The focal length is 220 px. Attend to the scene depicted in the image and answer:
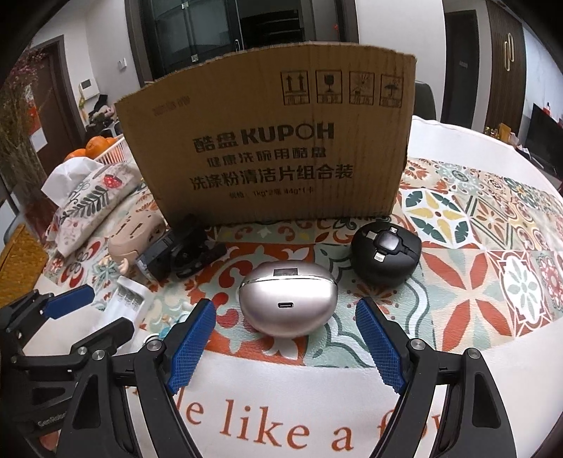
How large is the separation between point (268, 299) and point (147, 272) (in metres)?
0.111

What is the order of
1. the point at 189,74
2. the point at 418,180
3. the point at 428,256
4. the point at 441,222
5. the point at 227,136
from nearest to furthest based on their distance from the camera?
the point at 189,74 → the point at 227,136 → the point at 428,256 → the point at 441,222 → the point at 418,180

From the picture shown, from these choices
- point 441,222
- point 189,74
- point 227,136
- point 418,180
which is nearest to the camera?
point 189,74

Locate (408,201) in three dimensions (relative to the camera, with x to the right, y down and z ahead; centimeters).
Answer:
(13.7, -4.5, 21.0)

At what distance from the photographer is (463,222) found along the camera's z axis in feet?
0.588

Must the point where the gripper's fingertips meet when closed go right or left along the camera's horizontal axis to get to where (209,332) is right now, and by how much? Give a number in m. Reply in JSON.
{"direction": "left", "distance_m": 0.042}

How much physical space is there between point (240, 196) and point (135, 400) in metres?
0.190

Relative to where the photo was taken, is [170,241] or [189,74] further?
[170,241]

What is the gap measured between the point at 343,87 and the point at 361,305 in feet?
0.430

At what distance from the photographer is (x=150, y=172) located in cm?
15.9

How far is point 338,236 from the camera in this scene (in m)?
0.186

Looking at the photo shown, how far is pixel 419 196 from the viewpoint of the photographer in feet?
0.702

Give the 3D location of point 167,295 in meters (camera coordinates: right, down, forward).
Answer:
(-0.101, 0.045, 0.163)

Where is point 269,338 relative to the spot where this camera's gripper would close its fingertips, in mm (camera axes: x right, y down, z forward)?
(-11, 26, 4)

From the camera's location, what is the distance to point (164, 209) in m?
0.193

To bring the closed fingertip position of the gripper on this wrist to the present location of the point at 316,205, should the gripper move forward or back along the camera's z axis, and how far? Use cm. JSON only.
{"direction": "forward", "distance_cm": 5.6}

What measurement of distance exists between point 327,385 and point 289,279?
7.1 cm

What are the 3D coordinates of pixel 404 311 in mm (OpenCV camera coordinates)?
(85, 49, 132)

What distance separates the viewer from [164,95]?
0.108 metres

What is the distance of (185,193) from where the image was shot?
178mm

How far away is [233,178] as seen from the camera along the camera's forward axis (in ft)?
0.543

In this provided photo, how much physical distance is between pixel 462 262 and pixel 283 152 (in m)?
0.183

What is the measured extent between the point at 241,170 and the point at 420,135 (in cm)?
41.5

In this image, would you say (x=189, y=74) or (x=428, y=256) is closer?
(x=189, y=74)

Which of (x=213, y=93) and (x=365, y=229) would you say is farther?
(x=365, y=229)

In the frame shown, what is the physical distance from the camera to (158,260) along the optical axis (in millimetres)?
161

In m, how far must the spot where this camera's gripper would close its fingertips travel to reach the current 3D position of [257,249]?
0.070
